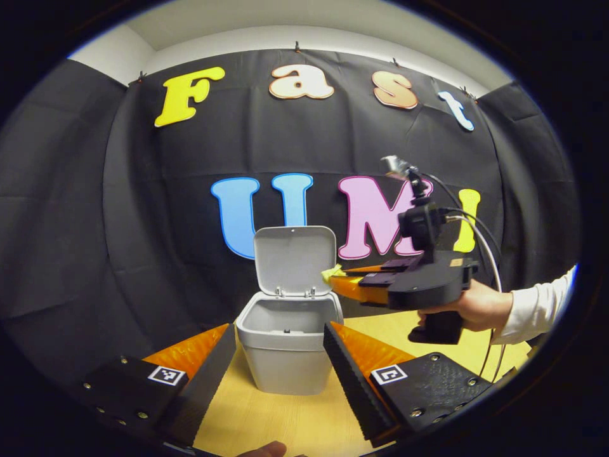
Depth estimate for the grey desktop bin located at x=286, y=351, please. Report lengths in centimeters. Around 33.1 cm
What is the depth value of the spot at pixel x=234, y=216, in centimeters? Around 65.2 cm
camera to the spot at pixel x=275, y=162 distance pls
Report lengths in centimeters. Around 63.6 cm
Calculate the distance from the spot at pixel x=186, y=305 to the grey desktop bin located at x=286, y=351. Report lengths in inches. Around 24.7 in
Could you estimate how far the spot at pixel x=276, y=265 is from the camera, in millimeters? Around 494 mm
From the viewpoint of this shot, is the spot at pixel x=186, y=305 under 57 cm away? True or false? False
